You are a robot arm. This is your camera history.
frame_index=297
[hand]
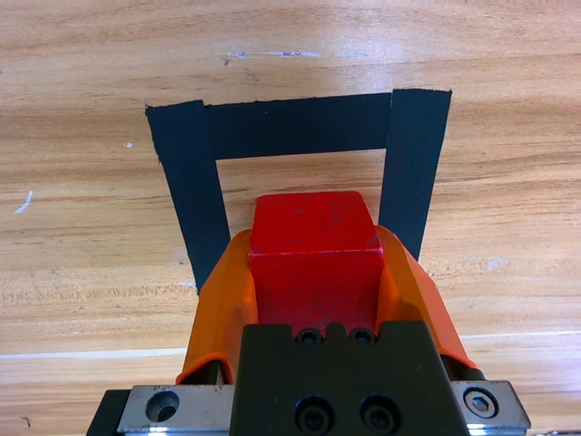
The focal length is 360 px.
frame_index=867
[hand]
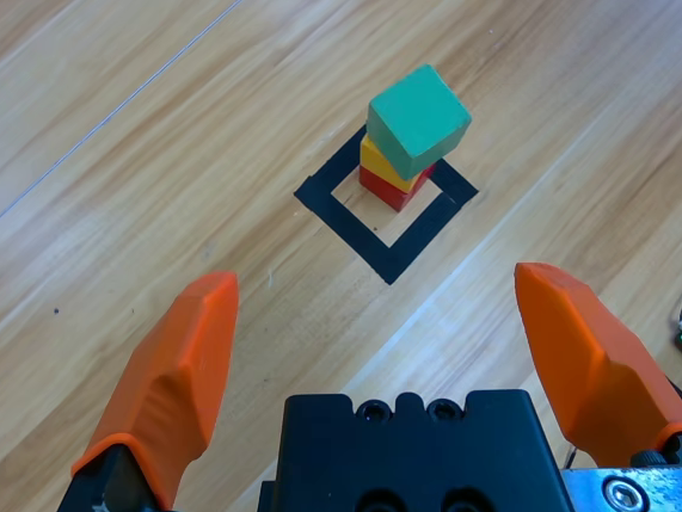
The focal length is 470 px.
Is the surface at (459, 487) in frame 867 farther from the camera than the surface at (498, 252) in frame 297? nope
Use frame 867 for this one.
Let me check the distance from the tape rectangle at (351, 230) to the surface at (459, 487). 30.0 cm
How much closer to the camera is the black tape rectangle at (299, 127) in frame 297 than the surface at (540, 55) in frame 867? 25.9 cm
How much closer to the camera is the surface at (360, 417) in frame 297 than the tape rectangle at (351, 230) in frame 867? 29.9 cm
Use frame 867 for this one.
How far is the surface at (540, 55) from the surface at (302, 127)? 20.5 cm
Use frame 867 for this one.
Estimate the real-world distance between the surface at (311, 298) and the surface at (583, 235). 21.4 cm
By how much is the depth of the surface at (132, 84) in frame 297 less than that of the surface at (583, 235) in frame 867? 24.1 cm
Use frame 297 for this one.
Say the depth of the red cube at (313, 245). 11.0 cm
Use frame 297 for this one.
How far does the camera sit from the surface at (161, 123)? 12.3 cm
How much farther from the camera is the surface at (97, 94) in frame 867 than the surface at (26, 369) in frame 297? 18.1 cm
